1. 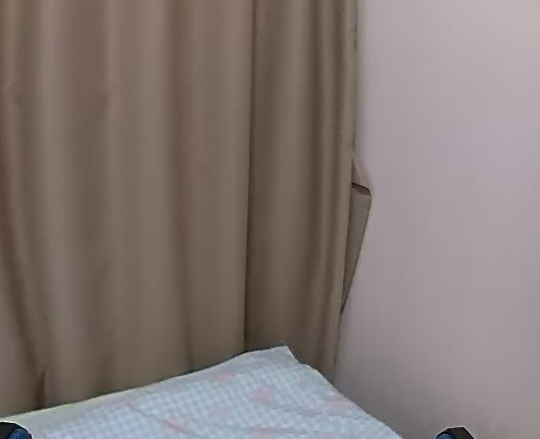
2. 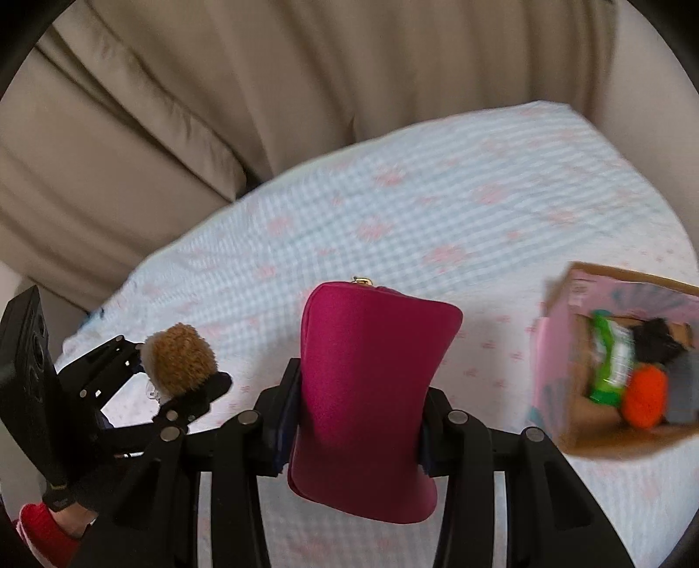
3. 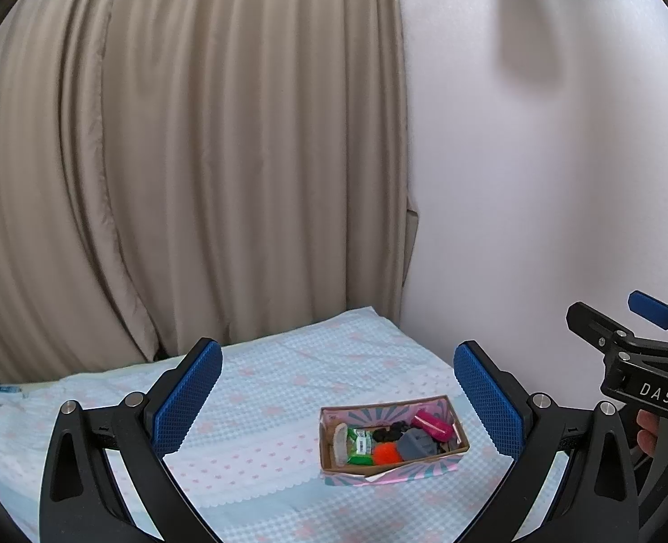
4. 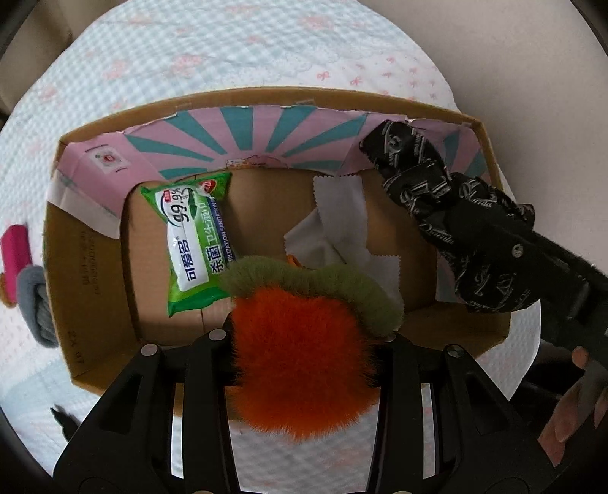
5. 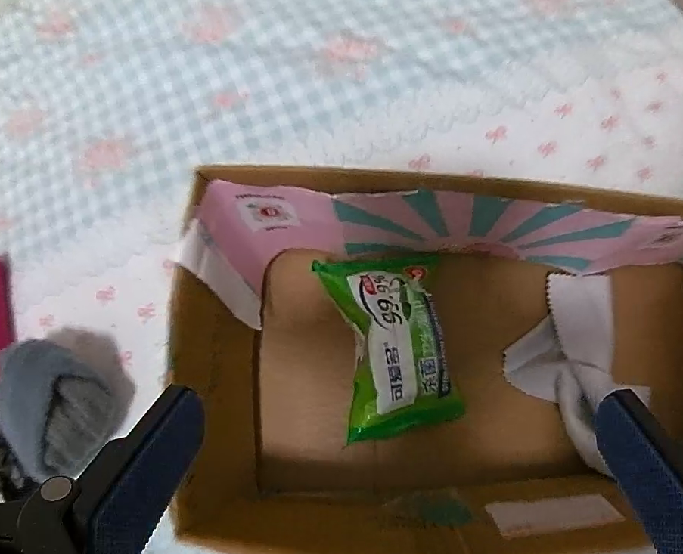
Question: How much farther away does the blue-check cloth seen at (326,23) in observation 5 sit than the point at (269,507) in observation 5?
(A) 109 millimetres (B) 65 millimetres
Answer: A

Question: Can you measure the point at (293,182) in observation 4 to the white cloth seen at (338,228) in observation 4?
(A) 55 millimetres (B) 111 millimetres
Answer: A

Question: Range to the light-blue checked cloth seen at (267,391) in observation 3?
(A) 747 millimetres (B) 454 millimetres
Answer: A

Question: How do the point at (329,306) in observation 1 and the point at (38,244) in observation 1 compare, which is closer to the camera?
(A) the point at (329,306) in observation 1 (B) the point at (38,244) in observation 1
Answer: B

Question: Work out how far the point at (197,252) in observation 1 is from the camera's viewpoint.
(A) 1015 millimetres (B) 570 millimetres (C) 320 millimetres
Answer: A

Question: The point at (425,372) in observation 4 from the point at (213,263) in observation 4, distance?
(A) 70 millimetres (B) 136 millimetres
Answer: B

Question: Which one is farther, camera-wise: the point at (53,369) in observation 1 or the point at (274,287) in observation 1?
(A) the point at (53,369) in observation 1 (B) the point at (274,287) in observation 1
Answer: B

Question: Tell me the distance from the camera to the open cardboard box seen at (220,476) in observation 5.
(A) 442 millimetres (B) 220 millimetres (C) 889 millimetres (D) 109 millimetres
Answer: B

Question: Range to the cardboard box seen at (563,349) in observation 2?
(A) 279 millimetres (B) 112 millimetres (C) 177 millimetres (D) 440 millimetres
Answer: C

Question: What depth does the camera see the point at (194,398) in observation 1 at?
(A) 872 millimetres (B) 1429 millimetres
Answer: A

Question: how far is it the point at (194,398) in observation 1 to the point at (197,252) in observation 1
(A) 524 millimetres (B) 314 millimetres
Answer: B

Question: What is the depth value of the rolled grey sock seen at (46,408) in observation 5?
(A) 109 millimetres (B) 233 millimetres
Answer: B

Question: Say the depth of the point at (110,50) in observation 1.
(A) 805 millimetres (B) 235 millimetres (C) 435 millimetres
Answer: A

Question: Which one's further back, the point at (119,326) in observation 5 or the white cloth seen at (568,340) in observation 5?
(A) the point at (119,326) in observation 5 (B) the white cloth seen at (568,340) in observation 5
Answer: A

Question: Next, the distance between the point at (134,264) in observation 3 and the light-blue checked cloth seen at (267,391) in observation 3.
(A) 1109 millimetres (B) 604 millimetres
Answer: B

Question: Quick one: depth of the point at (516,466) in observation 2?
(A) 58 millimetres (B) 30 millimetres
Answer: A

